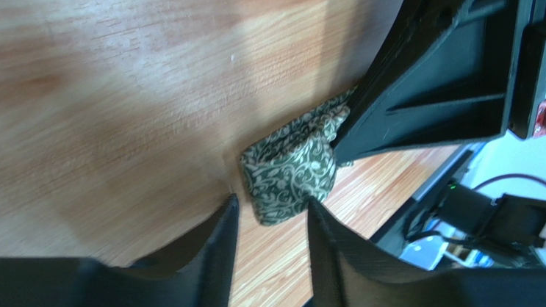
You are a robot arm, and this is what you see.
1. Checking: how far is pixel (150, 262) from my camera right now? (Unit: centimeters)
Roughly 7.0 cm from the viewpoint.
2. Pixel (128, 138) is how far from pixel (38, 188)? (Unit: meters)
The distance is about 0.028 m.
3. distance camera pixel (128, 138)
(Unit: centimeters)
Maybe 10.3 cm.
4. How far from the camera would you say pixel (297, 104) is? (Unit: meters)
Looks like 0.156 m.
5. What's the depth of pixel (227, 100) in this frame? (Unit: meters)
About 0.124 m.
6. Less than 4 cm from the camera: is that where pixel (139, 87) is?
No.
